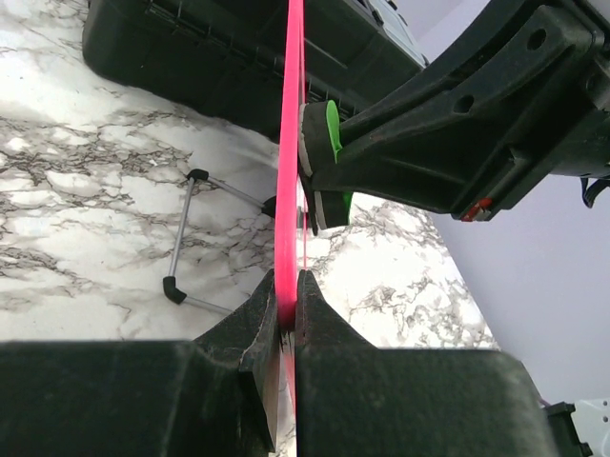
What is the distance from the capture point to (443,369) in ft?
0.11

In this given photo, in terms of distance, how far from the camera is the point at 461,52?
0.16 metres

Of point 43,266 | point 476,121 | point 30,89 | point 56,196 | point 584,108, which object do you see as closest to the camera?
point 584,108

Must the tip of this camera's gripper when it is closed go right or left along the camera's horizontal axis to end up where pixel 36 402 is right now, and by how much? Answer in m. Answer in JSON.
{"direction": "left", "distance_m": 0.018}

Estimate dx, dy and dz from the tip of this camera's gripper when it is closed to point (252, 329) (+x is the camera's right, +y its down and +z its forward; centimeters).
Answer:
(-0.7, 0.4, -6.2)

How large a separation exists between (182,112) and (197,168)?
0.277 ft

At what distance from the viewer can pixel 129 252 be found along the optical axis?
31.3 centimetres

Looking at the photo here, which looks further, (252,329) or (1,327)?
(1,327)

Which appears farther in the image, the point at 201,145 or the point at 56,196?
the point at 201,145

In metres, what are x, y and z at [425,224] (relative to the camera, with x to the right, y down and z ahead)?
(0.255, -0.019, 0.804)

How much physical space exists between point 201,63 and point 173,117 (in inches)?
2.81

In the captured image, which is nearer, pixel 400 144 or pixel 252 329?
pixel 252 329

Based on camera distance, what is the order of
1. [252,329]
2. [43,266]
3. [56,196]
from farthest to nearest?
[56,196]
[43,266]
[252,329]

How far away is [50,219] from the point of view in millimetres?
282

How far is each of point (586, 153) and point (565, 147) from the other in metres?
0.03

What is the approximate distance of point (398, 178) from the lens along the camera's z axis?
19.6 centimetres

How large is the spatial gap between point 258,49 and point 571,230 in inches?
26.11

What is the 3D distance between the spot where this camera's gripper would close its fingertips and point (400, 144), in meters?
0.09

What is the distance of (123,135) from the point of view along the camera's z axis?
0.37 m

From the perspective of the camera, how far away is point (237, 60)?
401 mm

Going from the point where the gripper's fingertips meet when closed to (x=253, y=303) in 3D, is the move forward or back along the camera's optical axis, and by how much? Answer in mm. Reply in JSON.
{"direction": "back", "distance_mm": 43}

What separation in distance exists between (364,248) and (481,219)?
383 mm

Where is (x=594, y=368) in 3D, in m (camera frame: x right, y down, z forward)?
(0.539, 0.256, 0.694)

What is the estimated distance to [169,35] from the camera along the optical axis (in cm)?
35.5

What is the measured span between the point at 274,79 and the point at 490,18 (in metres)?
0.32

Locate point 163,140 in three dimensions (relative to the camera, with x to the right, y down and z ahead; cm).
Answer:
(-15.5, -10.0, 40.1)

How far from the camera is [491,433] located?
0.101ft
